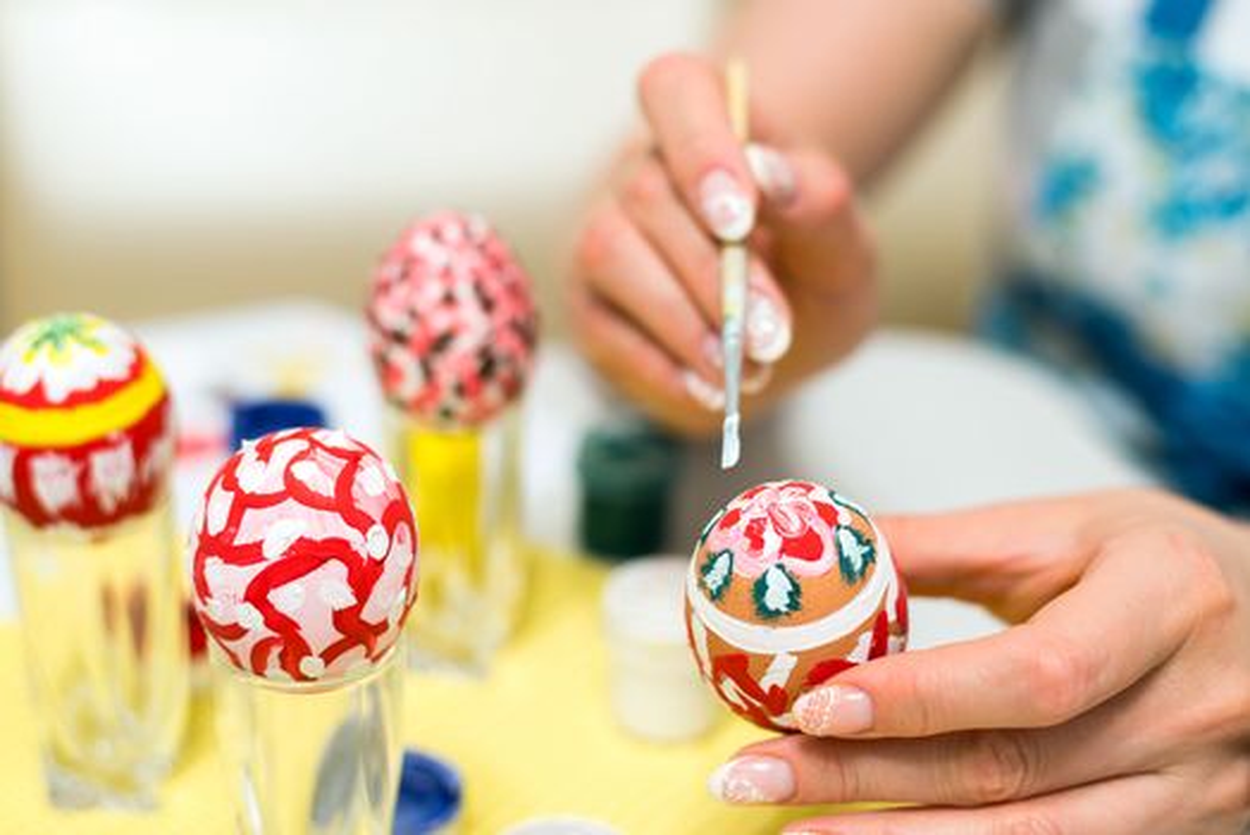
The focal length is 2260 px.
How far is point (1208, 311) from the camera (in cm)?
66.5
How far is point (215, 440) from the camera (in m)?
0.622
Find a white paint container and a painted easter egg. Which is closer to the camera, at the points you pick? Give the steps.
White paint container: pixel (654, 652), depth ≈ 50.4 cm
Painted easter egg: pixel (304, 557), depth ≈ 42.0 cm
Depths: 42.0 < 50.4
Closer: painted easter egg
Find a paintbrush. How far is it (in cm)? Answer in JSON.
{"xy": [735, 287], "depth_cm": 50.2}
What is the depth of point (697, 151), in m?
0.519
